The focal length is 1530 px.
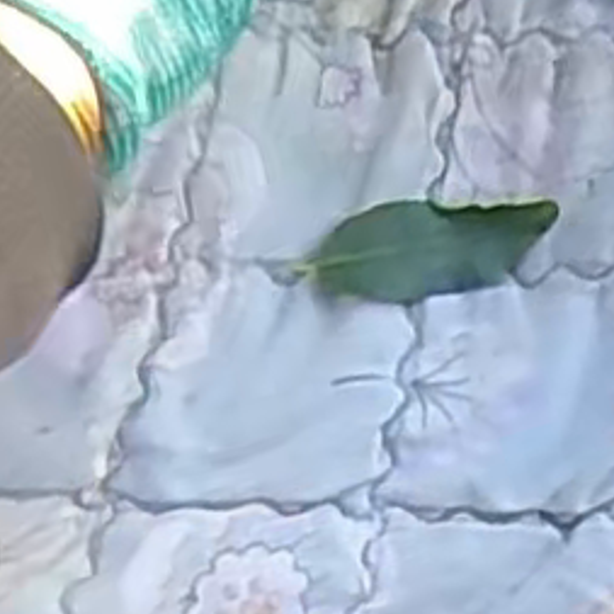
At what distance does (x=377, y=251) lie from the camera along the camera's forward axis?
1.216 ft

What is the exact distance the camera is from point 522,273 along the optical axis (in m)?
0.373

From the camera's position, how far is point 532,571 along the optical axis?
347mm

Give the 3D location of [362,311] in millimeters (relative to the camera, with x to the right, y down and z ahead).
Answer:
(13, 1, 368)

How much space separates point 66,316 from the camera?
37.8 centimetres

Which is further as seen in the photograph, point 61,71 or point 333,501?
point 333,501

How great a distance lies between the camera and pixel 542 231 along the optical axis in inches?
14.69

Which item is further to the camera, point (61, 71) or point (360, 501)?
point (360, 501)

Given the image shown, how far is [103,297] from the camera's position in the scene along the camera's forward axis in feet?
1.246

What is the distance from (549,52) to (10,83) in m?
0.173

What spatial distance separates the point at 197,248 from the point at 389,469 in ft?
0.237

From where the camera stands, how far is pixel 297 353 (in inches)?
14.37

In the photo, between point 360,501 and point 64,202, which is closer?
point 64,202

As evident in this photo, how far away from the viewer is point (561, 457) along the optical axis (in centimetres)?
35.6

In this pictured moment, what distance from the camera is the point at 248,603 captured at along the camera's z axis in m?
0.346

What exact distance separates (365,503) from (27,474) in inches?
3.14

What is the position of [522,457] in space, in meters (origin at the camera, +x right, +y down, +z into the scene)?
(0.051, 0.035, 0.356)

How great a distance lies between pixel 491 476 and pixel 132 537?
0.278 ft

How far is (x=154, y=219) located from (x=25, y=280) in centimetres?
12.4

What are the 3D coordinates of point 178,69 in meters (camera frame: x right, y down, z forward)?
(-0.024, -0.045, 0.294)

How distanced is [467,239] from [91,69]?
0.125 meters
